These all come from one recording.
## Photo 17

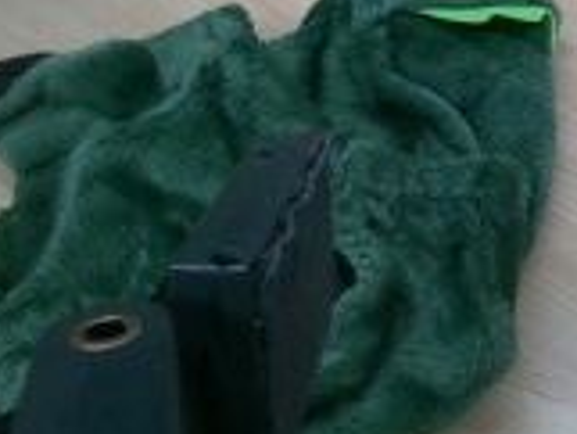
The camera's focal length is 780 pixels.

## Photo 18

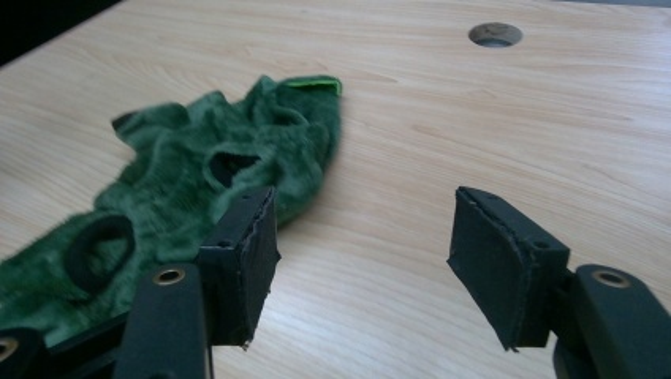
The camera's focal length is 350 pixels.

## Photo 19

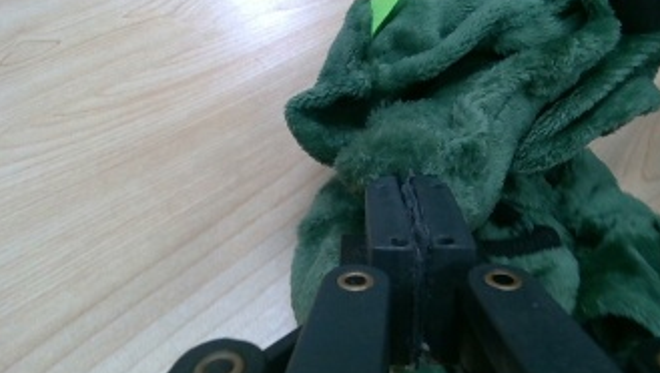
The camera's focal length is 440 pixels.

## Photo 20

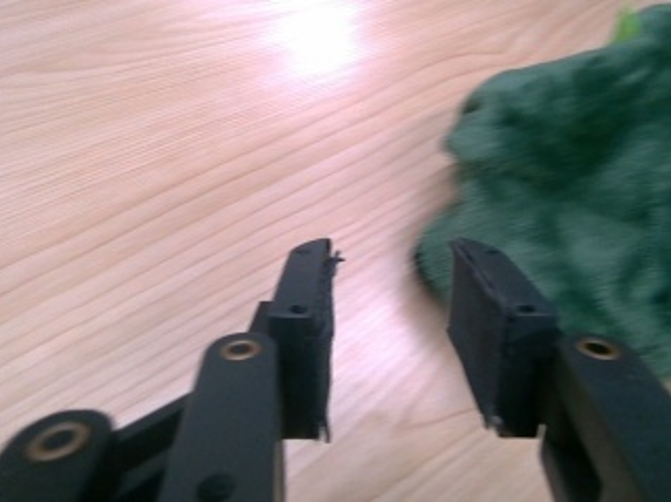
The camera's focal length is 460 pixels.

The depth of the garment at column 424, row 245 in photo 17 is 0.179 meters.
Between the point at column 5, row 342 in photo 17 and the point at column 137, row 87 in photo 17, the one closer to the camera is the point at column 5, row 342 in photo 17.
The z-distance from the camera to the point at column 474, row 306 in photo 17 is 0.165 meters.
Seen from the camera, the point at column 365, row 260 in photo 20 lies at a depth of 0.182 meters.
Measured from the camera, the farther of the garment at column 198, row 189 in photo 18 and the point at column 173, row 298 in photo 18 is the garment at column 198, row 189 in photo 18.
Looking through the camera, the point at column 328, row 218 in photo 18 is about 0.222 meters away.
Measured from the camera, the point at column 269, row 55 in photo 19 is 0.257 meters away.
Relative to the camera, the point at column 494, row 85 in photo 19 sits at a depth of 0.137 meters.
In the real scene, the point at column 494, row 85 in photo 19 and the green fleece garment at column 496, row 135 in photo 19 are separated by 0.019 meters, point to point.
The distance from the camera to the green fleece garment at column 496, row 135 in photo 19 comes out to 0.129 meters.
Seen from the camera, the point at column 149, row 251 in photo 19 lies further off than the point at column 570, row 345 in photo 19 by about 0.141 meters.
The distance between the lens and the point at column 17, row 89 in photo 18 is 0.399 meters.
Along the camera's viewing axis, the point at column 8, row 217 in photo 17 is 0.234 meters out.
